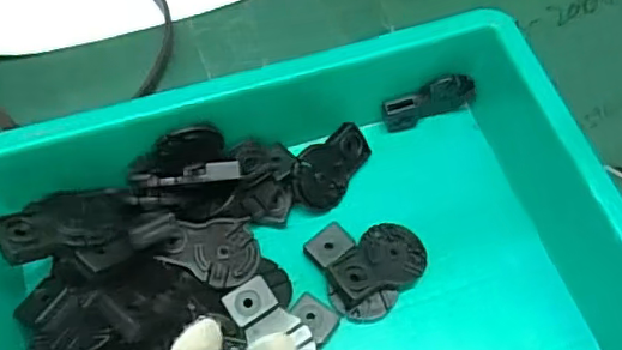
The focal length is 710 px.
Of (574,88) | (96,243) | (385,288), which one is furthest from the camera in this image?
(574,88)

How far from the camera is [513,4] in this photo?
54.2cm

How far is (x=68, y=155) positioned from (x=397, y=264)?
8.02 inches

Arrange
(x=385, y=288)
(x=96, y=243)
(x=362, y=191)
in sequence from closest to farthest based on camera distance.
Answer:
(x=96, y=243) < (x=385, y=288) < (x=362, y=191)

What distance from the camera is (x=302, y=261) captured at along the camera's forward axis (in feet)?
1.43

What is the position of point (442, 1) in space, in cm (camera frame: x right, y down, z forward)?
(10.3, -13.5, 54.6)

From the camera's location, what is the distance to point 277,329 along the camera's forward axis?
396mm

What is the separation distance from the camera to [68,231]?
0.38 m

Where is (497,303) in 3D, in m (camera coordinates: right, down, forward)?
(0.115, 0.079, 0.431)

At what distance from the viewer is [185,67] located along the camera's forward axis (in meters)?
0.51

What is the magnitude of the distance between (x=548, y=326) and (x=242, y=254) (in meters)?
0.19

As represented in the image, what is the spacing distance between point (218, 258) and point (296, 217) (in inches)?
2.50

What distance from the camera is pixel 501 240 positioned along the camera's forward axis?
1.476 ft

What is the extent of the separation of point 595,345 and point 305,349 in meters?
0.17

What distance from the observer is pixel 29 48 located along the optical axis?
50.4 centimetres

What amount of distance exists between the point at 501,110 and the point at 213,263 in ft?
0.67

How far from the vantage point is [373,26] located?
0.53m

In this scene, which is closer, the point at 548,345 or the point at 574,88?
the point at 548,345

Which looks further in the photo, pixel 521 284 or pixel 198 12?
pixel 198 12

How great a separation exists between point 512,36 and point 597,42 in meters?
0.14

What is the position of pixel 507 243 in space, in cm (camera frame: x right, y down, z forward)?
(12.6, 4.4, 44.9)

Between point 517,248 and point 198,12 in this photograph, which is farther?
point 198,12

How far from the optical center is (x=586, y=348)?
0.41 metres
